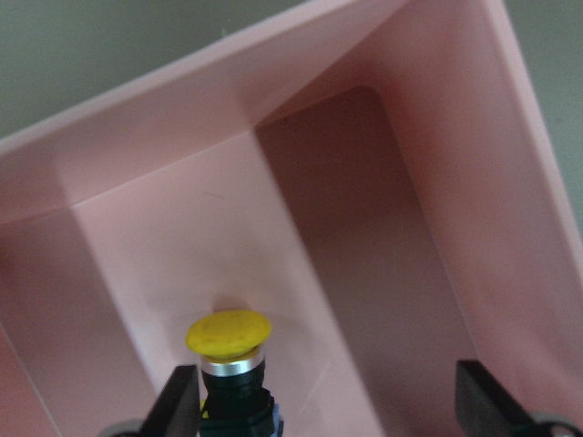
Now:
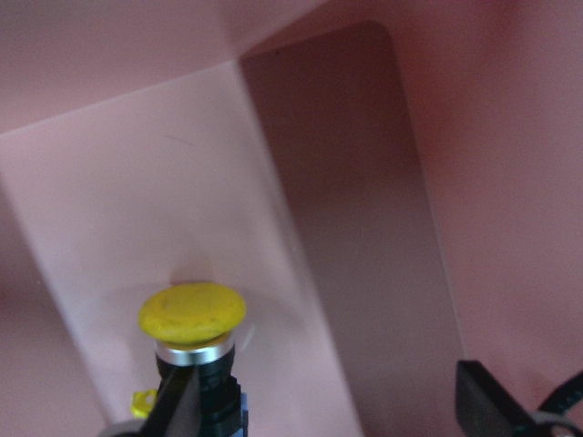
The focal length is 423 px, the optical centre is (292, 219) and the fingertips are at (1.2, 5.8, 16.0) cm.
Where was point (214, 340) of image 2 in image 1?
[245, 354]
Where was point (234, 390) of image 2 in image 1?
[266, 398]
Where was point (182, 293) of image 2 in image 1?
[220, 318]
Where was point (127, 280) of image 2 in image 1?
[179, 309]
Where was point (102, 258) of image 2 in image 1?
[160, 292]
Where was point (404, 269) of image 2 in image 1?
[413, 287]
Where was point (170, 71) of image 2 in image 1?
[201, 143]
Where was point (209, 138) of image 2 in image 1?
[236, 192]
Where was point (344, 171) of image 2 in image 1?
[351, 211]
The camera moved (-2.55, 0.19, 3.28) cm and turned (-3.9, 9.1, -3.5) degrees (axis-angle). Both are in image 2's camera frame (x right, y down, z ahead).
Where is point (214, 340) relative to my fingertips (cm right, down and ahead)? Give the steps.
In image 1: (245, 354)
Lens distortion: small
Corrected for the turn = (245, 354) rotated by (3.9, -9.1, 3.5) degrees = (169, 321)
Shift in x = 169 − 214 = -45 px
Pixels from centre = 169 − 292 = -123 px
Depth = (focal length × move right − pixels from centre × move ahead) / shift = (423 × (-2.55) − (-123) × 3.28) / (-45) = (-1078.65 − (-403.44)) / (-45) = -675.21 / (-45) = 15.0 cm
Right of the camera = (x − centre x) × depth / focal length = (214 − 292) × 15.0 / 423 = -2.8 cm
Down from the camera = (y − centre y) × depth / focal length = (340 − 219) × 15.0 / 423 = 4.3 cm
From the fingertips = (right, down, depth) − fingertips = (-2.8, 4.3, 15.0) − (1.2, 5.8, 16.0) = (-4.0, -1.5, -1.0) cm
Would the fingertips close on that exact spot? maybe
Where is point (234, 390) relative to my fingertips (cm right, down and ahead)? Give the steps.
In image 1: (266, 398)
Lens distortion: small
Corrected for the turn = (266, 398) rotated by (3.9, -9.1, 3.5) degrees = (189, 365)
Shift in x = 189 − 234 = -45 px
Pixels from centre = 189 − 292 = -103 px
Depth = (focal length × move right − pixels from centre × move ahead) / shift = (423 × (-2.55) − (-103) × 3.28) / (-45) = (-1078.65 − (-337.84)) / (-45) = -740.81 / (-45) = 16.5 cm
Right of the camera = (x − centre x) × depth / focal length = (234 − 292) × 16.5 / 423 = -2.3 cm
Down from the camera = (y − centre y) × depth / focal length = (390 − 219) × 16.5 / 423 = 6.7 cm
From the fingertips = (right, down, depth) − fingertips = (-2.3, 6.7, 16.5) − (1.2, 5.8, 16.0) = (-3.5, 0.9, 0.5) cm
Would the fingertips close on that exact spot? maybe
